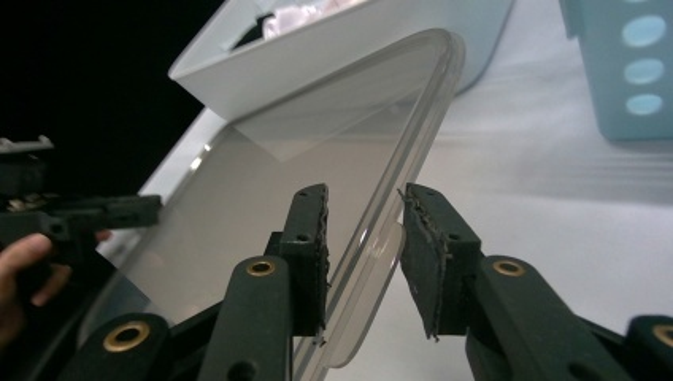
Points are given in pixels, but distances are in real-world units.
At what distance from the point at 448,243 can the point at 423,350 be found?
0.079 m

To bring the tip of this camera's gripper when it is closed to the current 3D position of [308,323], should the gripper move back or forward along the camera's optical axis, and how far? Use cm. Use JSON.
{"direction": "back", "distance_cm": 3.3}

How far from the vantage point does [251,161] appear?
11.90 inches

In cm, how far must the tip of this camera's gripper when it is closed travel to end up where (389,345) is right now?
6.4

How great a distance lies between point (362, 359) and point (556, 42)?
19.0 centimetres

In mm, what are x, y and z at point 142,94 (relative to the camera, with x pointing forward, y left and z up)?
(492, 277, 139)

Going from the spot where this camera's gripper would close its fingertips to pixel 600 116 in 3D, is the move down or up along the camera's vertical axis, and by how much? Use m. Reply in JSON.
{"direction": "up", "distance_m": 0.036}

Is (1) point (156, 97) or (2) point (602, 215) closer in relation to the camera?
(2) point (602, 215)

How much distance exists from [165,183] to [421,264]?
15.13 inches

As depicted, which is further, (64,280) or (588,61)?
(64,280)

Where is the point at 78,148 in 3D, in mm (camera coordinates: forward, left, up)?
(447, 335, 56)

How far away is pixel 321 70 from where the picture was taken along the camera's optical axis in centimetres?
22.9

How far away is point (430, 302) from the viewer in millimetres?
80

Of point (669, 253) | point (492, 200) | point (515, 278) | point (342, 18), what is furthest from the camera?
point (342, 18)

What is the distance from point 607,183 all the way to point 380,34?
0.124 metres

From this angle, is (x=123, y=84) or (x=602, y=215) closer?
(x=602, y=215)

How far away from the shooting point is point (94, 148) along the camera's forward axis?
45.9 centimetres

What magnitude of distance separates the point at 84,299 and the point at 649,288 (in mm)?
404

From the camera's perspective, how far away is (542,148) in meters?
0.153

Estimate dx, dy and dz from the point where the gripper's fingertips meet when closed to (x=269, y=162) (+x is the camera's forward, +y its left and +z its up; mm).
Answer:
(169, 63, 32)

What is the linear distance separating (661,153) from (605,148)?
0.054ft

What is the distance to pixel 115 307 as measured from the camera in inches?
11.53

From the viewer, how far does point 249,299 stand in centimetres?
6.1

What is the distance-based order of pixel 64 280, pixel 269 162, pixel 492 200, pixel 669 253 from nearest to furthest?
pixel 669 253 < pixel 492 200 < pixel 269 162 < pixel 64 280

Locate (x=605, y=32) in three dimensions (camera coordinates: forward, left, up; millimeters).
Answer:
(101, -80, 47)

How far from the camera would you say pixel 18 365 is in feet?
0.928

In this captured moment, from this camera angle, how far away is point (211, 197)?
30.7 centimetres
